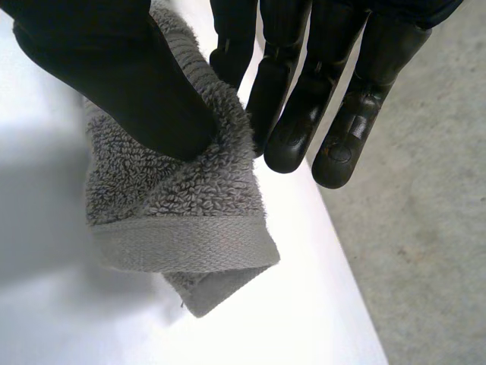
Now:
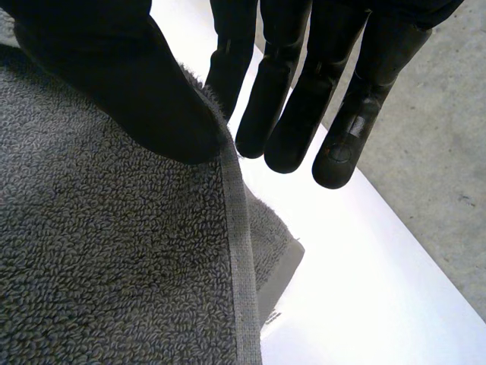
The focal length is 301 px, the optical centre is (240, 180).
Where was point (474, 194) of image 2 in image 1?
[411, 252]
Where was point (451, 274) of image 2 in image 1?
[373, 315]
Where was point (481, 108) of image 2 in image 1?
[437, 181]
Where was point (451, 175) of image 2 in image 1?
[398, 230]
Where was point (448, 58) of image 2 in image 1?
[423, 131]
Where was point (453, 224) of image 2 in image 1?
[387, 273]
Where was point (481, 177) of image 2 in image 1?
[420, 239]
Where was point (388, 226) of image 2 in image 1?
[333, 260]
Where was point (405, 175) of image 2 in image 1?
[361, 219]
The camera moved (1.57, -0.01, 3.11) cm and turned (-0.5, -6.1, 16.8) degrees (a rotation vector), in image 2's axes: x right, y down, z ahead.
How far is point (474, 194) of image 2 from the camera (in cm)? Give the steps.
In image 1: (411, 252)
Lens distortion: small
With the camera's turn undone = (411, 252) rotated by (0.5, 6.1, -16.8) degrees = (470, 193)
Shift in x = 470 − 474 = -4 px, too small to triangulate
Depth ≈ 50.3 cm
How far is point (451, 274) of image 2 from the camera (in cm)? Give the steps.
In image 1: (373, 315)
Lens distortion: small
With the camera's turn undone = (373, 315) rotated by (0.5, 6.1, -16.8) degrees = (448, 269)
Shift in y = 269 − 274 = -5 px, too small to triangulate
Depth ≈ 54.5 cm
